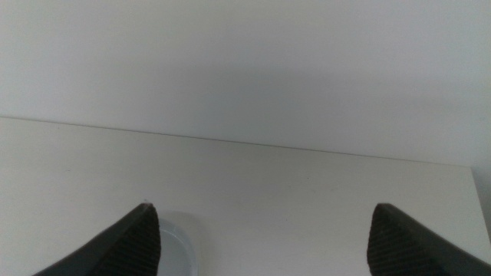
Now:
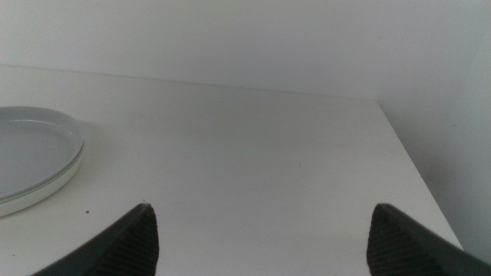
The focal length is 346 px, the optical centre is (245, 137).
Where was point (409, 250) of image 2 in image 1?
on the gripper
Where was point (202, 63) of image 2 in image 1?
[289, 136]
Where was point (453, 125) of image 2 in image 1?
out of view
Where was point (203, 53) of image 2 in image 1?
[290, 129]
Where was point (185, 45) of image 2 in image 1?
[272, 123]
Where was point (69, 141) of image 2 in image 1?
[187, 251]
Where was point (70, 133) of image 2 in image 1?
[186, 243]
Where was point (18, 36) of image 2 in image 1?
[127, 113]
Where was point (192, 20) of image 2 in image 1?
[280, 106]
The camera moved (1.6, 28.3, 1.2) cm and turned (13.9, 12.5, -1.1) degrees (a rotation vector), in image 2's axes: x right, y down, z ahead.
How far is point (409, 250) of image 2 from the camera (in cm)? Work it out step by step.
In image 1: it moves with the camera, so can't triangulate
Estimated depth ~ 9.2 cm
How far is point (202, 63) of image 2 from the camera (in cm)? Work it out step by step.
In image 1: (289, 136)
Lens distortion: small
With the camera's turn undone = (289, 136) rotated by (-13.9, -12.5, 1.1) degrees = (212, 222)
Shift in y = 222 - 63 = 159 px
Pixels from centre = 222 - 137 = 85 px
Depth = (focal length * move down - pixels from centre * move ahead) / shift = (346 * 28.3 - 85 * 1.2) / 159 = (9791.8 - 102) / 159 = 9689.8 / 159 = 60.9 cm
